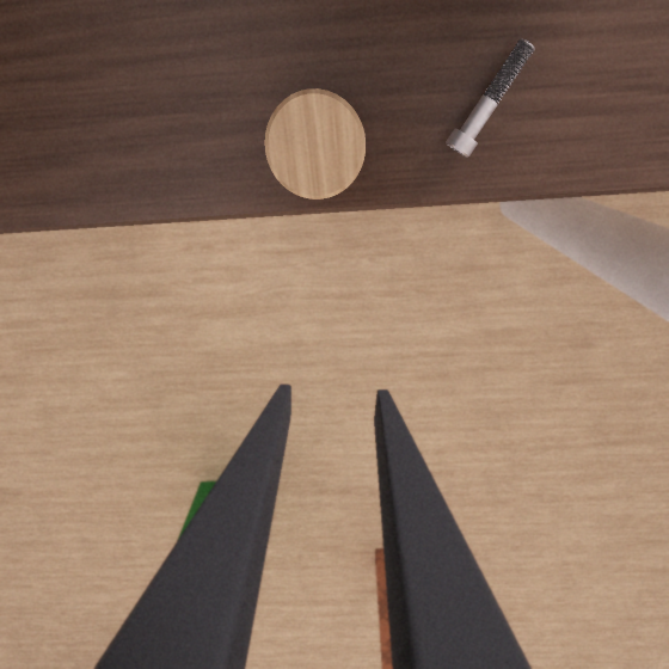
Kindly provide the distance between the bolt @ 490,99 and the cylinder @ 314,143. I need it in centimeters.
5.8
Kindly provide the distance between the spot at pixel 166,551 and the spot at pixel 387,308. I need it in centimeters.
122.7
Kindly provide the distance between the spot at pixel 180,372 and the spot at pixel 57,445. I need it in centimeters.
51.3
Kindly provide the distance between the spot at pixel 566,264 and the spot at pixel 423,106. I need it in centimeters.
101.5
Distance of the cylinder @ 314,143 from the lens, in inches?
4.9
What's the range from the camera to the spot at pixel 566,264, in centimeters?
100.5
